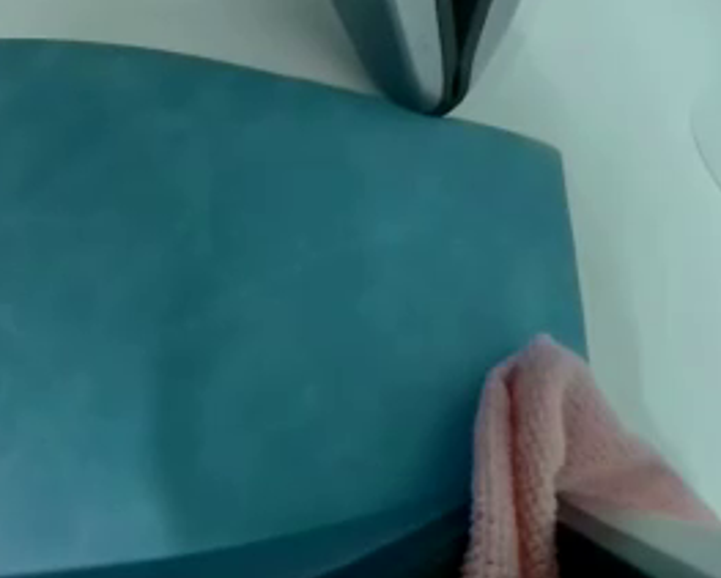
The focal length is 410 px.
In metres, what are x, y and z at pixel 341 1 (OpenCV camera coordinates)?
(-0.011, -0.087, 0.118)

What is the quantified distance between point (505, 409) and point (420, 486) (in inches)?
1.21

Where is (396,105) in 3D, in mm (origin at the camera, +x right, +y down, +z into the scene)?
(10, -63, 138)

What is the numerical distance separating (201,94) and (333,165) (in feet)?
0.150

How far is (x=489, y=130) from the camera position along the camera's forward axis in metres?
0.144

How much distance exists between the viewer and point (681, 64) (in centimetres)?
22.1

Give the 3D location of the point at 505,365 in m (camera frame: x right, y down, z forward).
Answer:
(0.040, 0.022, 0.111)

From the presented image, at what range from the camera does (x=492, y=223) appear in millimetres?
130

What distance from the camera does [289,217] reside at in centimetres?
11.7

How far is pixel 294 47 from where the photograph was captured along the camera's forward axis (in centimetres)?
14.5

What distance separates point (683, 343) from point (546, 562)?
0.409 feet

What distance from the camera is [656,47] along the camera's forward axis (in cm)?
21.8

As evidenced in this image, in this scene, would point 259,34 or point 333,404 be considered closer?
point 333,404

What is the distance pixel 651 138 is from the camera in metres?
0.181

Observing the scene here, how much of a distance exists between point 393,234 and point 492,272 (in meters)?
0.033

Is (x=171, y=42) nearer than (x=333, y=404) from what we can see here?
No

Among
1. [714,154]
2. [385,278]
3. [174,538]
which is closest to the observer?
[174,538]

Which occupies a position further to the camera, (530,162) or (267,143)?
(530,162)

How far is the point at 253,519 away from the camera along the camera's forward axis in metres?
0.094

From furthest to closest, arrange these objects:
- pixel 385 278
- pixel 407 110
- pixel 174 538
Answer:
pixel 407 110
pixel 385 278
pixel 174 538

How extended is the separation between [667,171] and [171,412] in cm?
23.8

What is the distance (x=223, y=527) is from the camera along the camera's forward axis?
0.091 metres

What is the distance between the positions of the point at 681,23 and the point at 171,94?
1.268 ft
